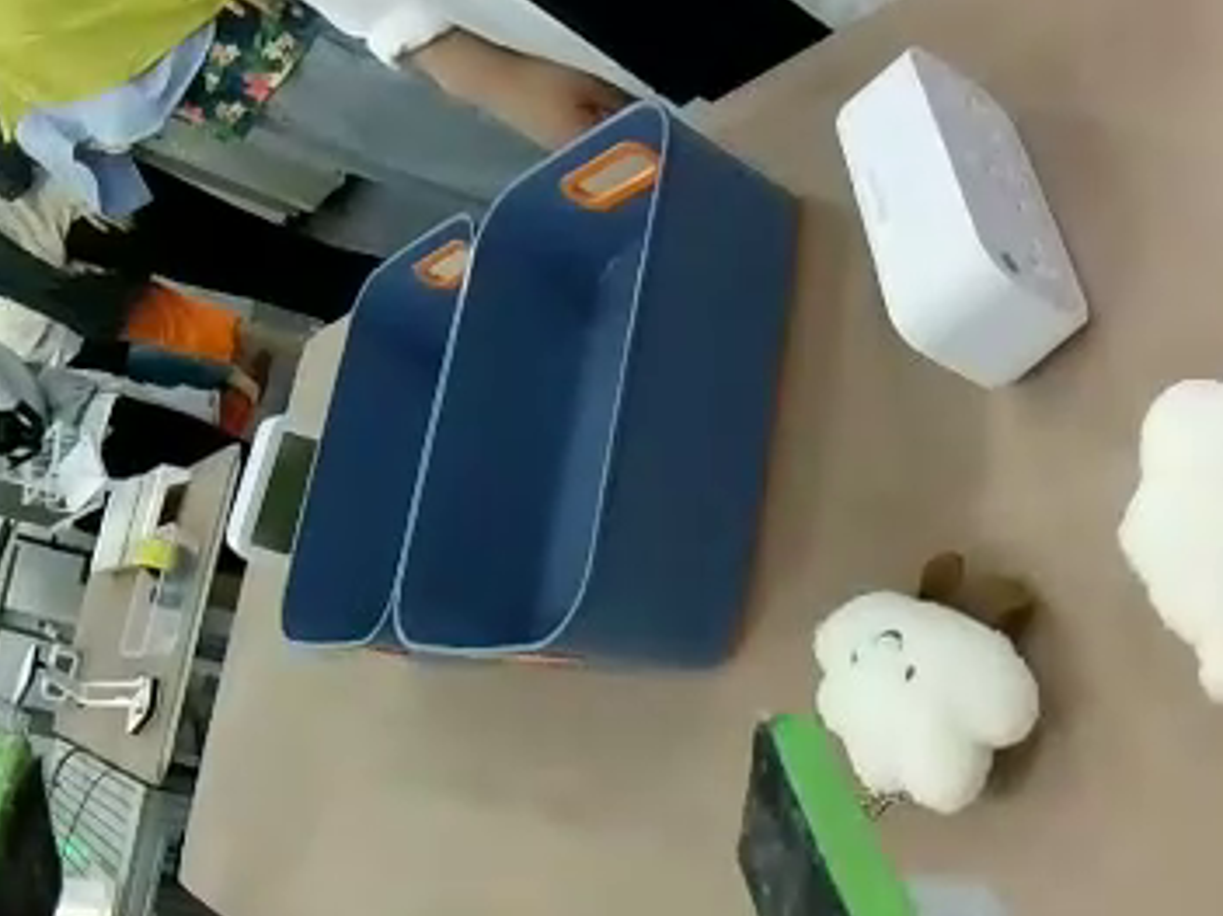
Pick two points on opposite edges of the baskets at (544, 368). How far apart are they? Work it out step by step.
Actual size ≈ 29.7 cm
Edges: (505, 657), (576, 143)
Apparent size = sqrt((576 - 505)^2 + (657 - 143)^2) = 519 px
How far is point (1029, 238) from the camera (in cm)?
45.0
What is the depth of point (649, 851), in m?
0.585
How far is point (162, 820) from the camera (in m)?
1.975
